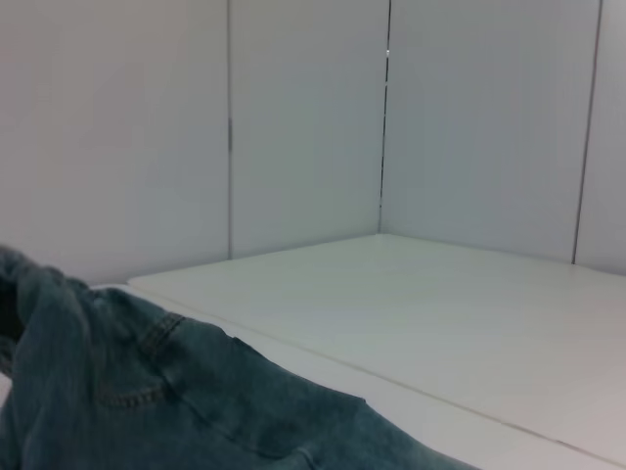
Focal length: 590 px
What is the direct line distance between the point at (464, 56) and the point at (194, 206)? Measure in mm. about 539 mm
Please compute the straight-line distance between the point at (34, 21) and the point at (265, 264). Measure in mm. about 436 mm
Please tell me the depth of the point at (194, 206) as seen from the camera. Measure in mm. about 839 mm
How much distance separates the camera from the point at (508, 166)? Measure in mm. about 1019 mm
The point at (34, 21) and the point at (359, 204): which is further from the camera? the point at (359, 204)
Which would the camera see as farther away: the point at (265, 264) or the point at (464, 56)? the point at (464, 56)
